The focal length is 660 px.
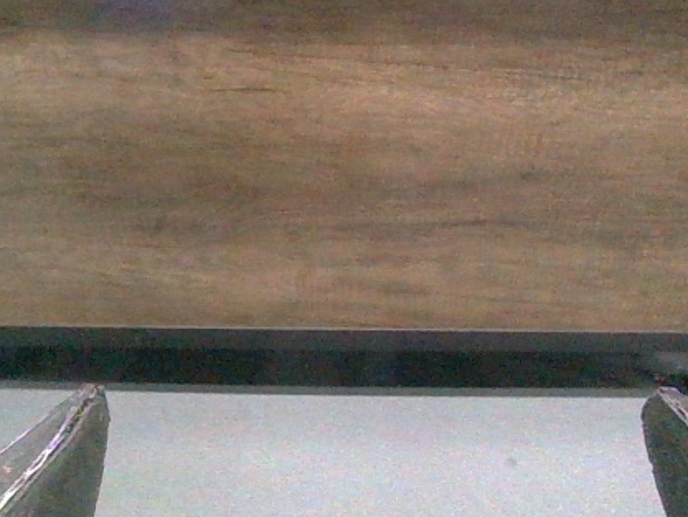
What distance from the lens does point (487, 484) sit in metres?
0.718

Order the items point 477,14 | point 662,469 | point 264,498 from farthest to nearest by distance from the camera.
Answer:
1. point 264,498
2. point 477,14
3. point 662,469

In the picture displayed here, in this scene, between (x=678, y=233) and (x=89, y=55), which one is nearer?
(x=89, y=55)

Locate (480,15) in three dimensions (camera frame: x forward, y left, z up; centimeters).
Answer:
(58.9, -12.1, 21.6)

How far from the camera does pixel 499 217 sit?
69.7cm

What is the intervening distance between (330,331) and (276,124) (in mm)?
261

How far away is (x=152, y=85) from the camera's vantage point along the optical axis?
2.017 ft

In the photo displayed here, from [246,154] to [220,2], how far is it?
0.145 metres

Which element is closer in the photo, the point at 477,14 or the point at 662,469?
the point at 662,469

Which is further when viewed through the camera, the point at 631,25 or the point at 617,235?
the point at 617,235

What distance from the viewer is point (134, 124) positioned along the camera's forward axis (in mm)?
635

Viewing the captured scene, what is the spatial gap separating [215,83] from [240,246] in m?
0.181

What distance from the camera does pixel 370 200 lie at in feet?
2.244

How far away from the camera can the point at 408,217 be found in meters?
0.696

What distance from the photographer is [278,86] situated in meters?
0.618

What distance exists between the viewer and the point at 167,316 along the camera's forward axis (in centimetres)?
76.2

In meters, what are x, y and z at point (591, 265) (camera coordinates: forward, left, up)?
(0.731, -0.271, -0.007)

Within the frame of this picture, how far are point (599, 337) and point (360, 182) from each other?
349 mm

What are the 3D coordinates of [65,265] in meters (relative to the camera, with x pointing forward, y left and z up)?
(0.721, 0.312, -0.007)

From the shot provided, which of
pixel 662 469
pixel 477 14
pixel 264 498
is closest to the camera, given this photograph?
pixel 662 469

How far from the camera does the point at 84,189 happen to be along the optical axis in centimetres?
67.1

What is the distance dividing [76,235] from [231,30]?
0.283 m

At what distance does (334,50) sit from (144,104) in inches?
7.45
